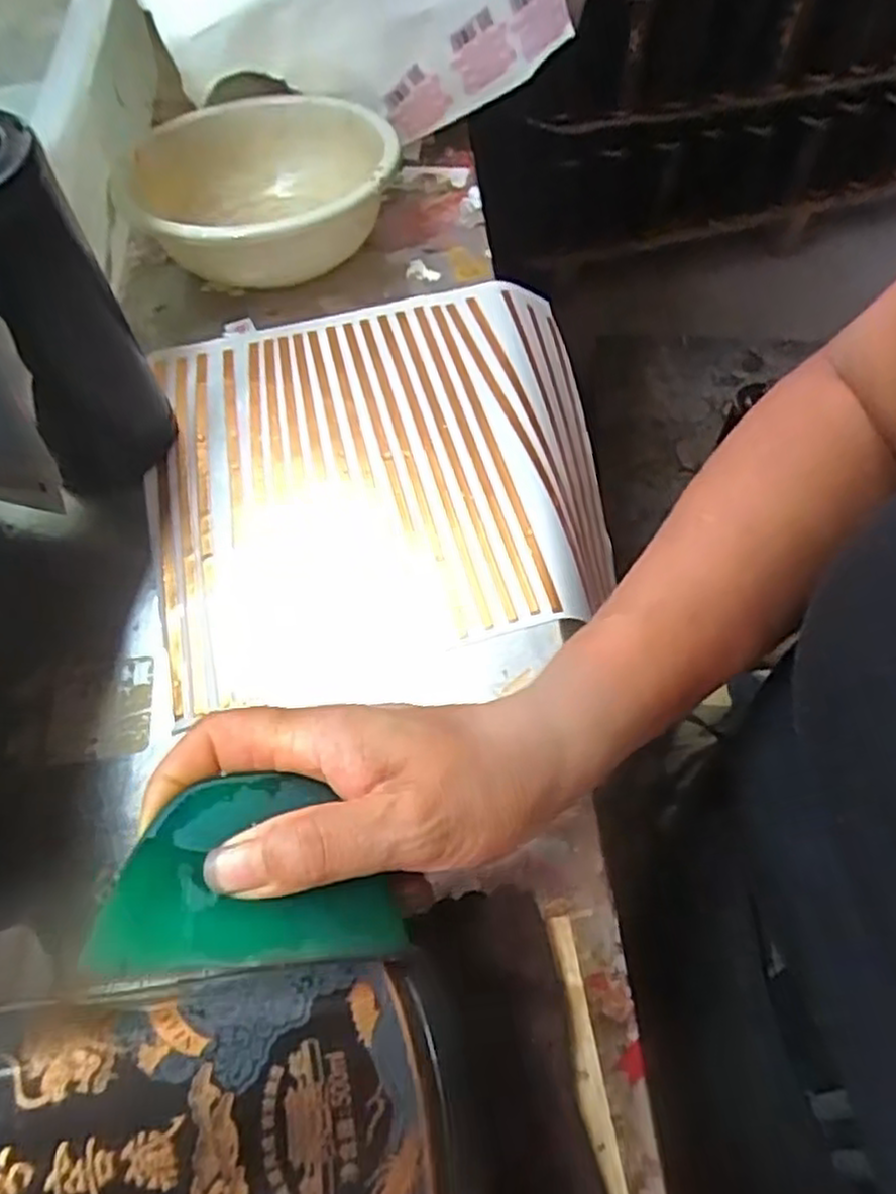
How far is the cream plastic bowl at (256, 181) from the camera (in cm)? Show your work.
Edges: (114, 177), (391, 177)
Physical size ≈ 20.3 cm
Apparent size = 391 − 114 = 277 px
Focal length ≈ 750 px
Distance from the camera = focal length × physical size ÷ apparent size = 750 × 20.3 ÷ 277 = 55.0 cm
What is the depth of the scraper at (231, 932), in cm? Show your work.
Edges: (83, 953), (405, 926)
Physical size ≈ 9.7 cm
Apparent size = √((405 − 83)² + (953 − 926)²) = 323 px
Distance from the camera = focal length × physical size ÷ apparent size = 750 × 9.7 ÷ 323 = 22.5 cm
